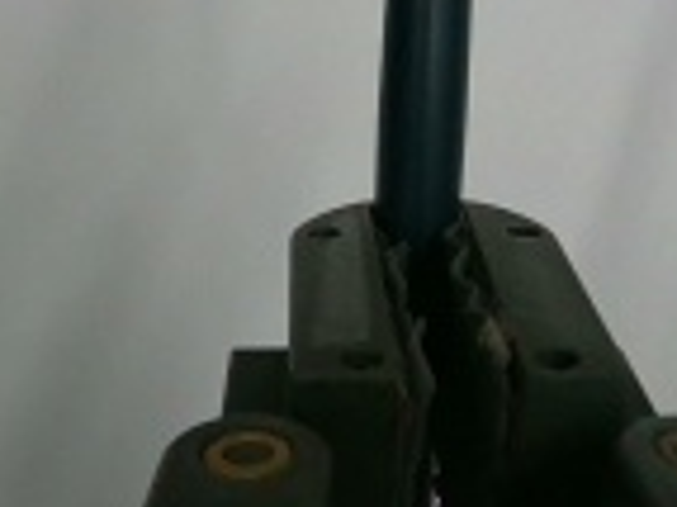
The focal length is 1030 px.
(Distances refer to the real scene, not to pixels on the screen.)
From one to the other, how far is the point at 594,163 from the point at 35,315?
114mm

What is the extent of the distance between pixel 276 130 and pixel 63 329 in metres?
0.058

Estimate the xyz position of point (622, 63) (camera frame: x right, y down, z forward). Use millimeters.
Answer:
(57, -38, 207)

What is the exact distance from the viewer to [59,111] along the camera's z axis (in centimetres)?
20.6

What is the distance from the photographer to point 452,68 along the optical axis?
0.267 ft

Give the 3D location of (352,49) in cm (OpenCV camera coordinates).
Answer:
(0.3, -4.1, 20.7)

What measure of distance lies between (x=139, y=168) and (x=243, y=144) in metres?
0.021

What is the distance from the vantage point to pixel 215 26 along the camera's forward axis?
0.208 m

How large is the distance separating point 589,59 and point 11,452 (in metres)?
0.138

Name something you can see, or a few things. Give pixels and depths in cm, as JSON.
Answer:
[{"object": "pen", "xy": [418, 97], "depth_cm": 8.2}]

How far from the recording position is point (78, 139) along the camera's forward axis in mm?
205

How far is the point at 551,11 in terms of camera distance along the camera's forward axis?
20.8cm

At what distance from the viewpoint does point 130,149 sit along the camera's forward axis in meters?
0.205

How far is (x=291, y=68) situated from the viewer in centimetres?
20.7

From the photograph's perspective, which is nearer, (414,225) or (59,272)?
(414,225)

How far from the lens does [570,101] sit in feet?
0.676
